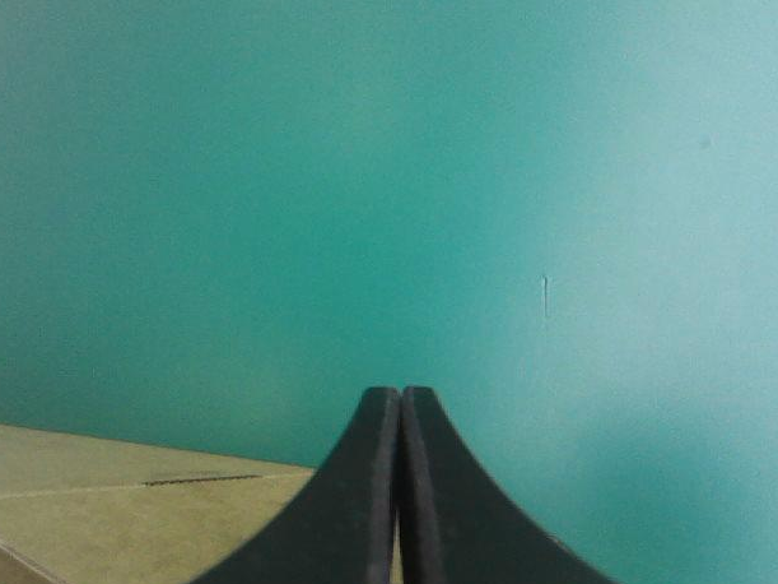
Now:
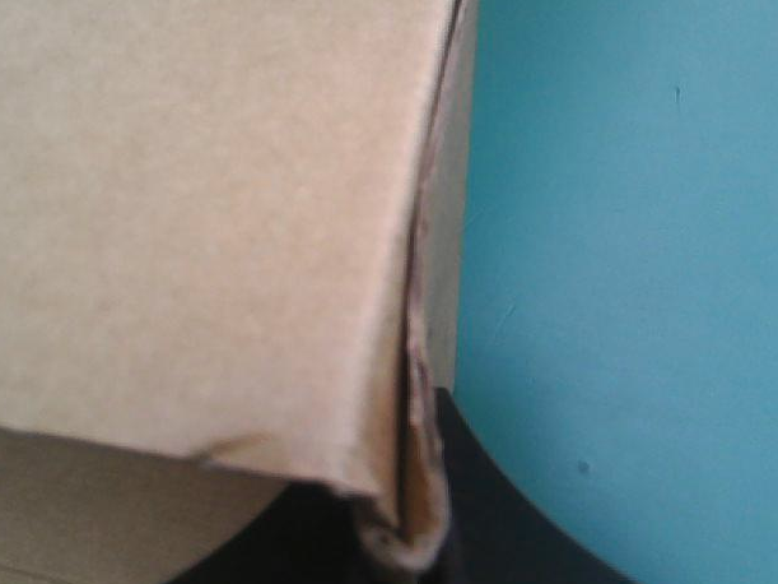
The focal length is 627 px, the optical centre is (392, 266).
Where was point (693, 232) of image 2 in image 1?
[555, 451]
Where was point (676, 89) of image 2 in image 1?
[545, 288]
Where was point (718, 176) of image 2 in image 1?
[580, 390]
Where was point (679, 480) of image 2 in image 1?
out of view
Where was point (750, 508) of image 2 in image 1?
out of view
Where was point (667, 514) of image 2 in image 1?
out of view
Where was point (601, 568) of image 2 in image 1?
on the gripper
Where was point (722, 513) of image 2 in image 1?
out of view
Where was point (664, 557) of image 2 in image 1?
out of view
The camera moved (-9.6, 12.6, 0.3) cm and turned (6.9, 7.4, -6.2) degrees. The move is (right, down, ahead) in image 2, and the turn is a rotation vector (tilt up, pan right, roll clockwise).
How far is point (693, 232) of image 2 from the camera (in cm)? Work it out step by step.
Same point in image 1: (555, 451)
Lens distortion: small
Without the rotation = (555, 451) rotated by (-6.9, -7.4, 6.2) degrees = (451, 544)
Shift in y = 544 - 232 = 312 px
Pixels from centre = 544 - 266 = 278 px
Depth = (focal length * move down - pixels from centre * move ahead) / shift = (627 * 12.6 - 278 * 0.3) / 312 = (7900.2 - 83.4) / 312 = 7816.8 / 312 = 25.1 cm
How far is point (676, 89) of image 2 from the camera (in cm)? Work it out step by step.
Same point in image 1: (545, 288)
Lens distortion: small
Without the rotation = (545, 288) rotated by (-6.9, -7.4, 6.2) degrees = (456, 375)
Shift in y = 375 - 89 = 286 px
Pixels from centre = 375 - 266 = 109 px
Depth = (focal length * move down - pixels from centre * move ahead) / shift = (627 * 12.6 - 109 * 0.3) / 286 = (7900.2 - 32.7) / 286 = 7867.5 / 286 = 27.5 cm
